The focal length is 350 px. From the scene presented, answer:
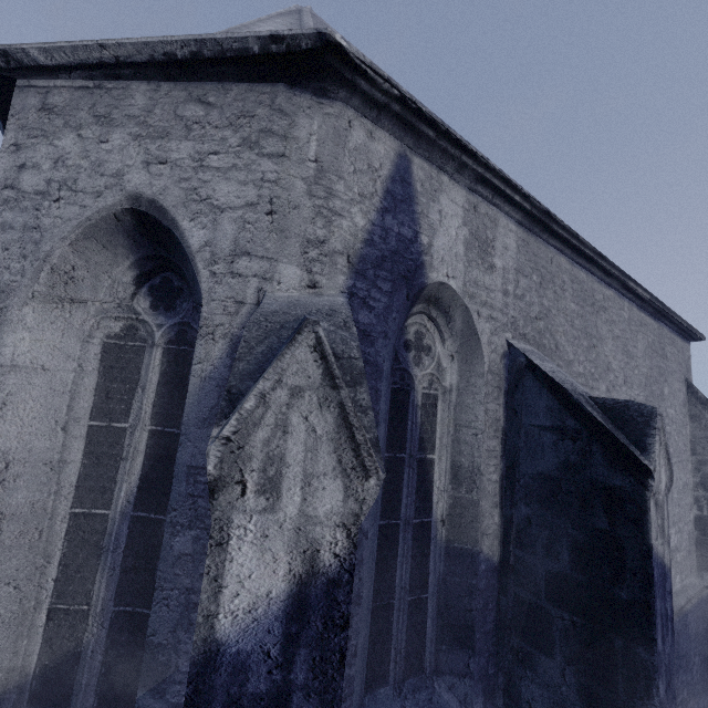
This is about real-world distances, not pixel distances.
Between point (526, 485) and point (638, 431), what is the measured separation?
3.57ft

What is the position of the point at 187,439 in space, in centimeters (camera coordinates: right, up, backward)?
(-107, -55, -228)

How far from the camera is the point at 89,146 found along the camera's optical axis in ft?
8.92

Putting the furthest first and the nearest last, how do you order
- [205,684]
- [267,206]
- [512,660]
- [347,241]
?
[512,660], [347,241], [267,206], [205,684]

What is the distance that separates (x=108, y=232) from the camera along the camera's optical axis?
2.70 metres

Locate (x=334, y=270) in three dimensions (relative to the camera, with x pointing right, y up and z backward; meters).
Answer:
(-0.15, 0.63, -2.66)

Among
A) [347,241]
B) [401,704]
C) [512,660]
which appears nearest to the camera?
[347,241]

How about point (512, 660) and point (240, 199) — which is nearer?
point (240, 199)

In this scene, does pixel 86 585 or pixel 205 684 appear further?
pixel 86 585

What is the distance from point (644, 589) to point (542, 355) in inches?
87.4

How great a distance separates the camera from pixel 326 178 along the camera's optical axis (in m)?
2.71

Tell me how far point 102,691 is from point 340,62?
15.9 ft

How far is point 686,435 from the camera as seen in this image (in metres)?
7.53

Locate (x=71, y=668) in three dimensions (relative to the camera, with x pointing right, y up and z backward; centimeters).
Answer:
(-199, -221, -249)

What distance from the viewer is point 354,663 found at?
2496 mm

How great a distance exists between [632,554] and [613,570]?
20cm

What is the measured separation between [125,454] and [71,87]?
116 inches

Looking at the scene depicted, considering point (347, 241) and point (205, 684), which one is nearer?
point (205, 684)

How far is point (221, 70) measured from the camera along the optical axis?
2697mm

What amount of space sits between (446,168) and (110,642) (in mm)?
4804

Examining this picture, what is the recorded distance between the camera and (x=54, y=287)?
264 cm

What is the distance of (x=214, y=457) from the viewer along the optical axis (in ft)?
3.84

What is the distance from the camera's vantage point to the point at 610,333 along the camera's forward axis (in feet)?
18.3
